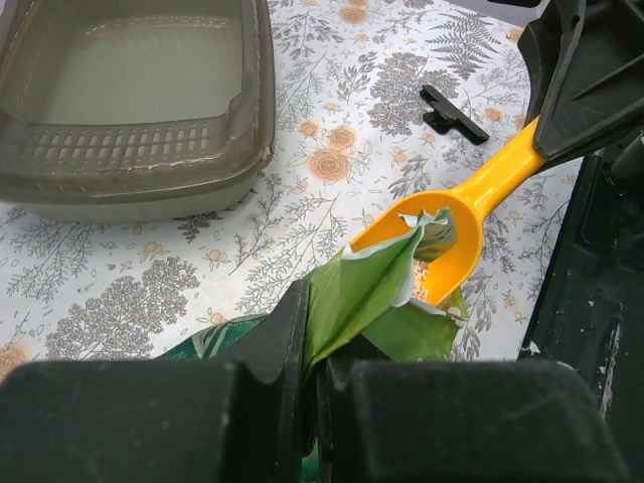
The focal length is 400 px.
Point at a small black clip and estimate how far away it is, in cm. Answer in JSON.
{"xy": [446, 116], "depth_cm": 43.9}
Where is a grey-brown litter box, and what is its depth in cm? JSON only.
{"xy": [137, 103], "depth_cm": 44.3}
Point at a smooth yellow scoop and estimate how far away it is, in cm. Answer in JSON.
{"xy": [473, 200], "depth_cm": 21.8}
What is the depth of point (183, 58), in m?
0.487
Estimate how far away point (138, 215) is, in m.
0.349
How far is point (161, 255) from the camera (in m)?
0.358
